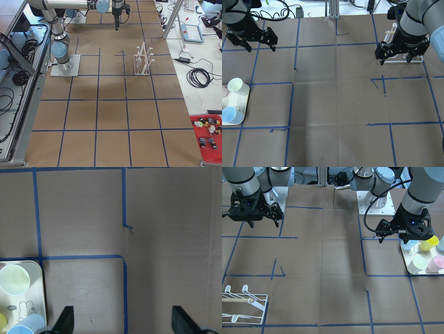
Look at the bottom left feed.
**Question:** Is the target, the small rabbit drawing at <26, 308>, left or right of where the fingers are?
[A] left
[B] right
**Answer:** A

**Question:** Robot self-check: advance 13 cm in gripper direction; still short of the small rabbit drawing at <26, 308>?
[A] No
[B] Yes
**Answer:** B

